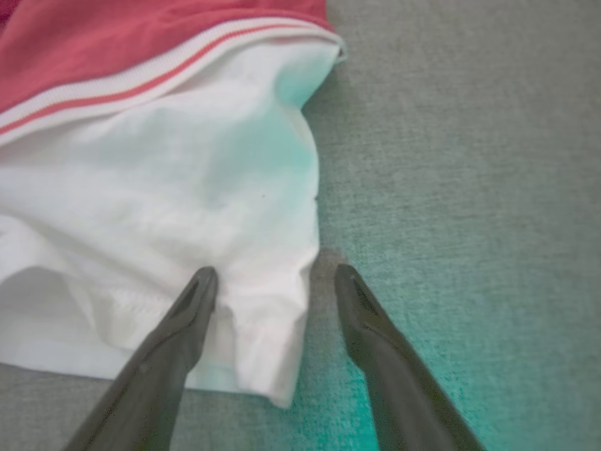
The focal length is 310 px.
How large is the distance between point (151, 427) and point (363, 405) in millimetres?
58

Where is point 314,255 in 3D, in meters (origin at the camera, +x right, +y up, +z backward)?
(0.004, -0.009, -0.096)

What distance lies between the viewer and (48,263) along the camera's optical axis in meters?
0.08

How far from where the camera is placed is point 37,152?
0.305 feet

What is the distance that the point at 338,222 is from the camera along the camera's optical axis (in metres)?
0.10

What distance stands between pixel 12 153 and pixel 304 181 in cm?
9.5

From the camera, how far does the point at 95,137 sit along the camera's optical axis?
9.5 centimetres

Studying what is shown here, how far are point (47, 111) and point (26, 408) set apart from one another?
0.09 meters

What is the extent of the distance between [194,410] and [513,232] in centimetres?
11.2

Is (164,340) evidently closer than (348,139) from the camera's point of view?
Yes

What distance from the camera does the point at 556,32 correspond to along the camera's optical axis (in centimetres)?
13.3

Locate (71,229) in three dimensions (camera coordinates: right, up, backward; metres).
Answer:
(-0.070, -0.001, -0.088)

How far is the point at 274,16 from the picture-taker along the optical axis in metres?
0.10

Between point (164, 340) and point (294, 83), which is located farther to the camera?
point (294, 83)

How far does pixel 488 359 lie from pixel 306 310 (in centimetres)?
5.5

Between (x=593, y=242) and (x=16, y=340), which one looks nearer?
(x=16, y=340)

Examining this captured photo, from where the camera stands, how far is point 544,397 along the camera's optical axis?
0.09 meters

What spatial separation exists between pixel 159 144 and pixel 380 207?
7.3 cm

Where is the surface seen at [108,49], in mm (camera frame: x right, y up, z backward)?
(-64, 59, -101)

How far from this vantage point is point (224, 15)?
10.5 cm

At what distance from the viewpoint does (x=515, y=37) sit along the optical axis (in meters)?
0.13
